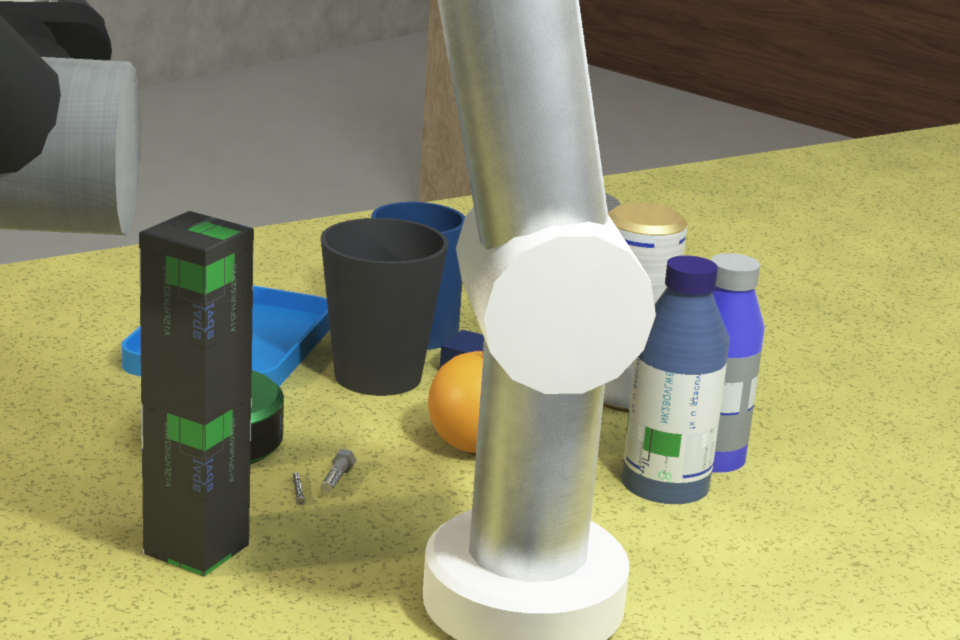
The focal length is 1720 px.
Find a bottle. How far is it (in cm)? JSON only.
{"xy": [678, 389], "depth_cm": 101.4}
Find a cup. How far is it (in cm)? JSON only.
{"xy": [381, 301], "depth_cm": 111.9}
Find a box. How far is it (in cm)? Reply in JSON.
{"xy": [196, 389], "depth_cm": 89.2}
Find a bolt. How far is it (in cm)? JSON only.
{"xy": [338, 469], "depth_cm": 103.8}
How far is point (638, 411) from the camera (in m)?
1.03
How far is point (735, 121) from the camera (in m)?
4.22
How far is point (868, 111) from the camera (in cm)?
410.8
